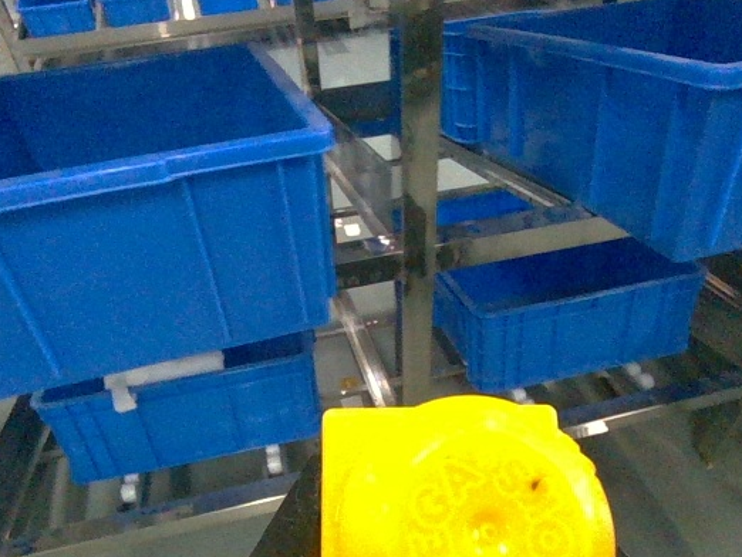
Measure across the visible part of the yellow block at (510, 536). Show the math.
Physical size ≈ 3.5 cm
Edge pixels: (321, 536), (614, 536)
Size in pixels = 614 − 321 = 293 px
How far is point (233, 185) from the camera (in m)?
0.41
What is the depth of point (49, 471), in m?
1.07
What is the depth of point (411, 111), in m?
0.54
